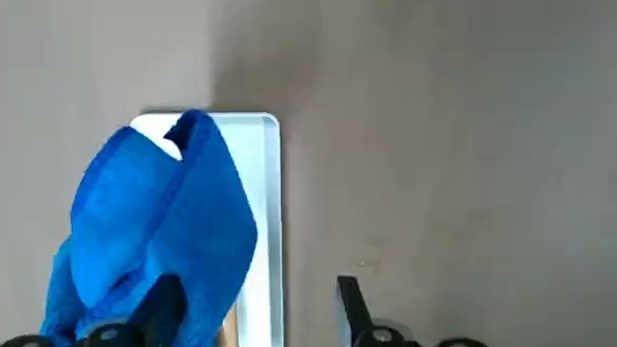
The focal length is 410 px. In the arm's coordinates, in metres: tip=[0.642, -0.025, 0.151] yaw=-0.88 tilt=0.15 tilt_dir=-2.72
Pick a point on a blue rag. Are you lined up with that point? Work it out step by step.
Blue rag: pixel (153, 214)
Spot straight below the gripper: (280, 175)
Offset right in the image ≈ -0.038 m
Offset up in the image ≈ 0.030 m (as if seen from straight overhead; perspective puts the point's pixel below the landing spot)
Image right, in the arm's axes = (cos(yaw), sin(yaw)) = (cos(-0.88), sin(-0.88)) = (0.637, -0.771)
Image up, in the arm's axes = (-sin(yaw), cos(yaw)) = (0.771, 0.637)
Move = offset right × image right + offset up × image up = -0.038 × (0.637, -0.771) + 0.030 × (0.771, 0.637) = (-0.001, 0.048) m
Goal = tip + move = (0.642, -0.025) + (-0.001, 0.048) = (0.641, 0.023) m
Distance to move = √((-0.001)² + 0.048²) = 0.048 m
Lined up (within 0.02 m)? 0.048 ≥ 0.02, so no
